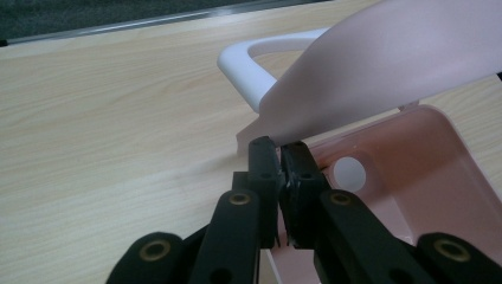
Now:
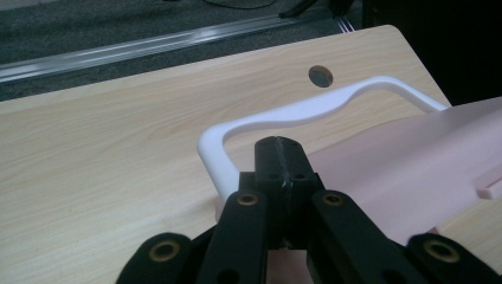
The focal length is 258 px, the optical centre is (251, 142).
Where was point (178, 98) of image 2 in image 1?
[196, 52]
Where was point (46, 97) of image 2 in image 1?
[58, 44]
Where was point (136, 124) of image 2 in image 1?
[151, 76]
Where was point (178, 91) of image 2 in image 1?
[196, 45]
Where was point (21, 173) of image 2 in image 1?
[30, 118]
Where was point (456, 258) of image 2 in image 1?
on the gripper
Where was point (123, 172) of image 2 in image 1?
[136, 124]
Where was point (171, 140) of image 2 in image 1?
[187, 94]
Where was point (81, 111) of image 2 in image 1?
[93, 60]
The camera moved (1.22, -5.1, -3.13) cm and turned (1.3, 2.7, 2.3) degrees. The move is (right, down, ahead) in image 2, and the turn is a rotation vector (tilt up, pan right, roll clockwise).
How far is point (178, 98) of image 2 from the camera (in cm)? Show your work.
Match in image 1: (196, 52)
Lens distortion: small
With the camera's turn undone = (196, 52) rotated by (-1.3, -2.7, -2.3) degrees = (180, 60)
Shift in y = 60 - 98 = -38 px
Pixels from centre = 60 - 142 = -82 px
Depth = (focal length * move down - pixels from centre * move ahead) / shift = (258 * (-5.1) - (-82) * (-3.13)) / (-38) = (-1315.8 - 256.66) / (-38) = -1572.46 / (-38) = 41.4 cm
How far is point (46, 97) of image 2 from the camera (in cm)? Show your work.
Match in image 1: (58, 44)
Lens distortion: small
With the camera's turn undone = (58, 44) rotated by (-1.3, -2.7, -2.3) degrees = (36, 55)
Shift in y = 55 - 97 = -42 px
Pixels from centre = 55 - 142 = -87 px
Depth = (focal length * move down - pixels from centre * move ahead) / shift = (258 * (-5.1) - (-87) * (-3.13)) / (-42) = (-1315.8 - 272.31) / (-42) = -1588.11 / (-42) = 37.8 cm
